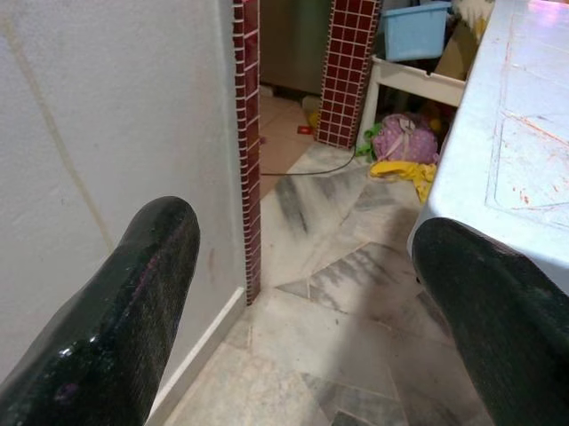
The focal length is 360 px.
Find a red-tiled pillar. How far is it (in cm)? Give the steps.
Pixel: (354, 18)
Opposite edges: (324, 67), (368, 75)
Size in pixels = √((368 - 324)² + (75 - 67)²) = 45 px
Real size ≈ 17.4 cm
Distance = focal length · real size / size in pixels = 360 · 17.4 / 45 = 139.2 cm
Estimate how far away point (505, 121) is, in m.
0.31
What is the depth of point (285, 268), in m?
1.09
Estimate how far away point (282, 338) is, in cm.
93.0
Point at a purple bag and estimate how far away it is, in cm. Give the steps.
Pixel: (405, 139)
Opposite edges: (405, 160), (408, 114)
Size in pixels = √((408 - 405)² + (160 - 114)²) = 46 px
Real size ≈ 19.2 cm
Distance = focal length · real size / size in pixels = 360 · 19.2 / 46 = 150.3 cm
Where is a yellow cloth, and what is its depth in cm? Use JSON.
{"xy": [420, 173], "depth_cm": 144.5}
